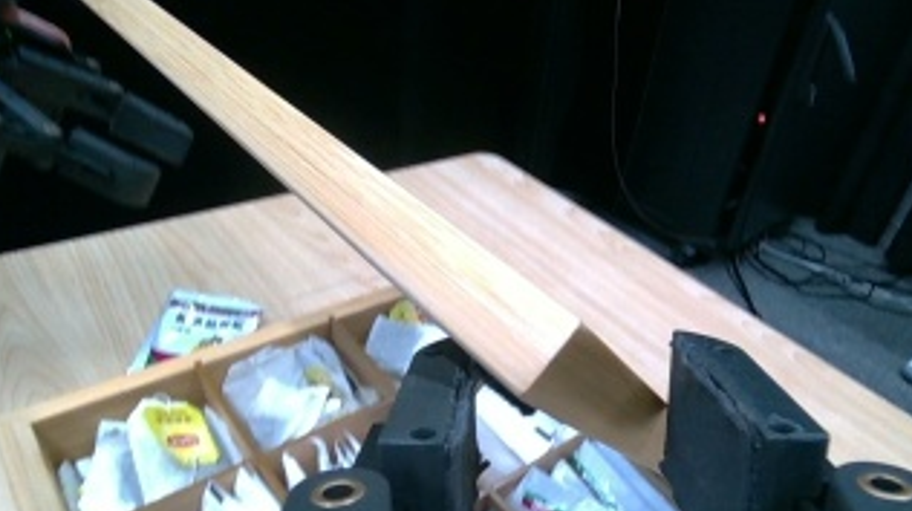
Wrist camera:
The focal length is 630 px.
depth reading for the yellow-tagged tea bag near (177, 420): 279 mm.
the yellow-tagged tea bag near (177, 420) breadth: 21 mm.
